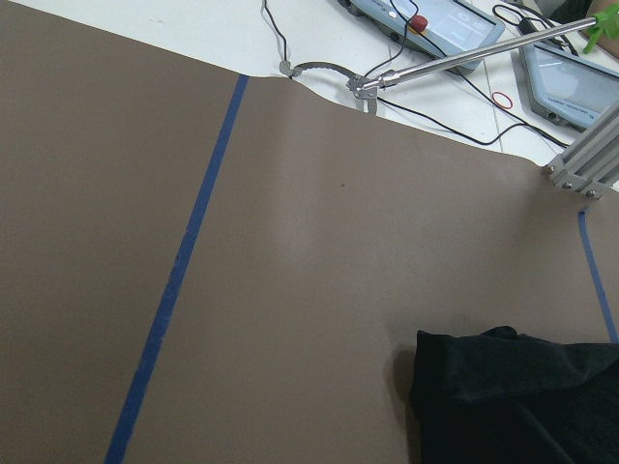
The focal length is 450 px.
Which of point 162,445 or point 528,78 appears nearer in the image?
point 162,445

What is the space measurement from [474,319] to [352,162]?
0.19 metres

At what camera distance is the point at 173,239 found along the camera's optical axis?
1.147 feet

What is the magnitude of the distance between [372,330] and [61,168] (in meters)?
0.28

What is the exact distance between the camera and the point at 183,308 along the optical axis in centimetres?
32.2

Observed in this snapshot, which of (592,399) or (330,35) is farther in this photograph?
(330,35)

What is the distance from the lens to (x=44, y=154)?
35.9 centimetres

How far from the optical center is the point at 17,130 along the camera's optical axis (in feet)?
1.19

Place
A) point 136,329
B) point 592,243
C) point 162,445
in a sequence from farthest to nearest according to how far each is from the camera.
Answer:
1. point 592,243
2. point 136,329
3. point 162,445

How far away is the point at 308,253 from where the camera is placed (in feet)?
1.24

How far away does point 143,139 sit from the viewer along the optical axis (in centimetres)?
39.5

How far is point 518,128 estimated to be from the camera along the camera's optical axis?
30.33 inches

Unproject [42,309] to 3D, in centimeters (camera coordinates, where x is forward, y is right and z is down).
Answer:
(29.4, -17.6, 4.9)

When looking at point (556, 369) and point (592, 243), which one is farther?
point (592, 243)

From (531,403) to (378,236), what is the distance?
0.597ft

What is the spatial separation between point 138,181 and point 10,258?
0.11 meters

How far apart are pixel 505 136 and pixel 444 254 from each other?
0.42 metres

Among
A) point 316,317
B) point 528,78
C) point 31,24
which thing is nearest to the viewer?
point 316,317

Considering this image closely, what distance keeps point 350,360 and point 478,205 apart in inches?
9.25

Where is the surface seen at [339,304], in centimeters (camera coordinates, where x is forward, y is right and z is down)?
(35.9, 2.4, 5.6)

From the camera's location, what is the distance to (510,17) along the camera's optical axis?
3.323 ft

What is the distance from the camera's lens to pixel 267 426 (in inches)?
11.57

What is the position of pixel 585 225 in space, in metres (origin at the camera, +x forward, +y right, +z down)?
(0.503, 0.308, -0.010)
